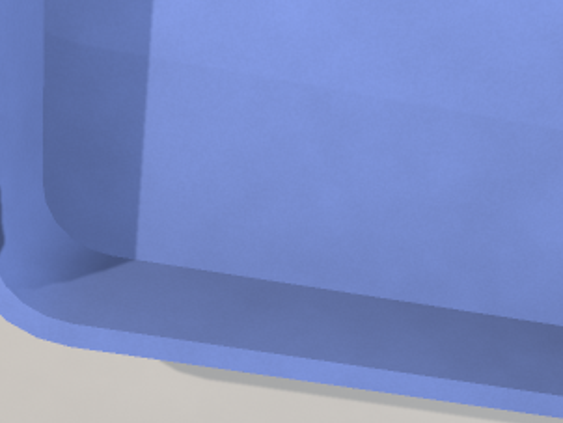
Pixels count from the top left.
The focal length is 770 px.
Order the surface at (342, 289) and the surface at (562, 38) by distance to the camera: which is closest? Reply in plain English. The surface at (562, 38), by the look of it.
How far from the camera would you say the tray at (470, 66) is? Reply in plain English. I'd estimate 18.7 cm.
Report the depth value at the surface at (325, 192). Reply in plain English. It's 20.7 cm away.
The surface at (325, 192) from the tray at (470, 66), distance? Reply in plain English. About 5.1 cm, straight-line.
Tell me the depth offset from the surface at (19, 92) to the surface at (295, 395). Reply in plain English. About 5.6 cm.
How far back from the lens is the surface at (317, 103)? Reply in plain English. That's 19.6 cm.
